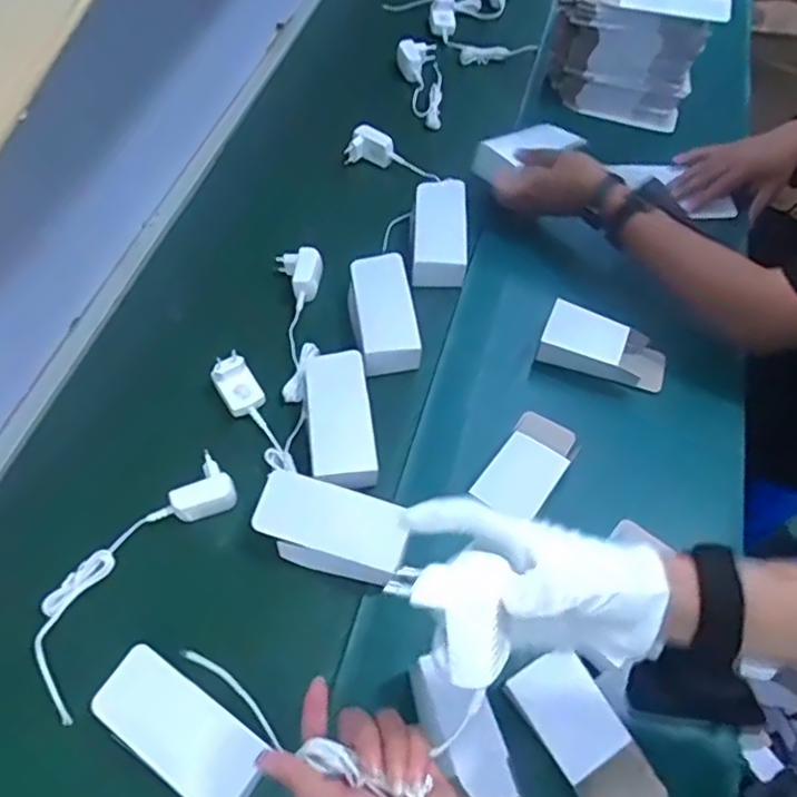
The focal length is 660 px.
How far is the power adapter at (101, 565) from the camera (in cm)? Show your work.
Edge pixels: (211, 456), (43, 681)
True size ≈ 26.3 cm
Size in pixels = √((211 - 43)² + (681 - 456)²) = 281 px
Distance from the camera = focal length · true size / size in pixels = 660 · 26.3 / 281 = 61.8 cm
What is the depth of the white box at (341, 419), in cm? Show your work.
Edge pixels: (333, 353), (347, 488)
True size ≈ 14.2 cm
Size in pixels = √((347 - 333)² + (488 - 353)²) = 136 px
Distance from the camera = focal length · true size / size in pixels = 660 · 14.2 / 136 = 68.9 cm
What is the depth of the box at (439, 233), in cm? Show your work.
Edge pixels: (440, 181), (439, 287)
True size ≈ 13.7 cm
Size in pixels = √((440 - 439)² + (287 - 181)²) = 106 px
Distance from the camera = focal length · true size / size in pixels = 660 · 13.7 / 106 = 85.3 cm
